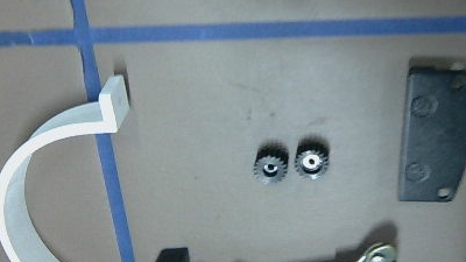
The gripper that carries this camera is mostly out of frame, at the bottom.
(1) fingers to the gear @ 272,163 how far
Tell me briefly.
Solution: About 179 millimetres straight-line.
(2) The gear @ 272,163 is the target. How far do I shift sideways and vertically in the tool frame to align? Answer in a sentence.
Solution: You'd move 37 millimetres left and 24 millimetres down.
